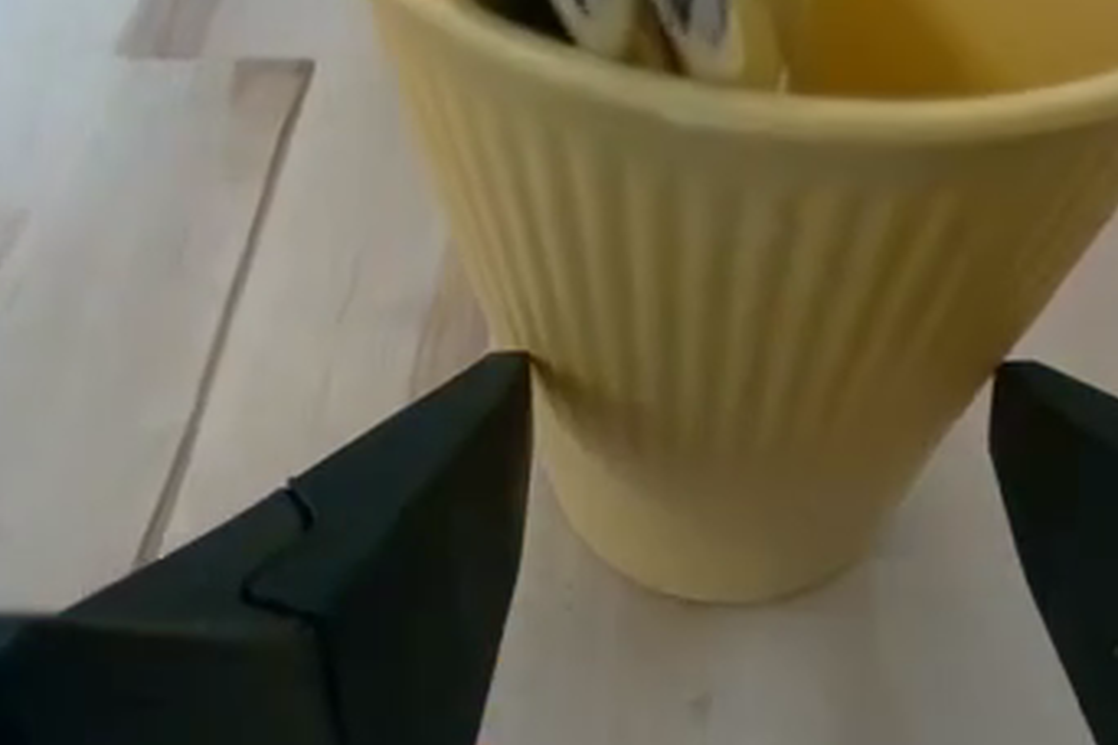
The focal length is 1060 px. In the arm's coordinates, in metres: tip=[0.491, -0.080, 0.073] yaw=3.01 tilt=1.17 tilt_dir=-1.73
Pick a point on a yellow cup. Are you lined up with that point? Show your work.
Yellow cup: pixel (809, 109)
Where the gripper would land if lowered straight down: (747, 510)
Error right in the image ≈ -0.004 m
Error up in the image ≈ -0.015 m (as if seen from straight overhead; perspective puts the point's pixel above the landing spot)
Image right, in the arm's axes = (cos(yaw), sin(yaw)) = (cos(3.01), sin(3.01)) = (-0.991, 0.131)
Image up, in the arm's axes = (-sin(yaw), cos(yaw)) = (-0.131, -0.991)
Move = error right · image right + error up · image up = -0.004 · (-0.991, 0.131) + (-0.015) · (-0.131, -0.991) = (0.006, 0.014) m
New position = tip + move = (0.491, -0.080) + (0.006, 0.014) = (0.497, -0.066) m
Length of the move = √(0.006² + 0.014²) = 0.015 m
Lined up (within 0.02 m)? 0.015 < 0.02, so yes
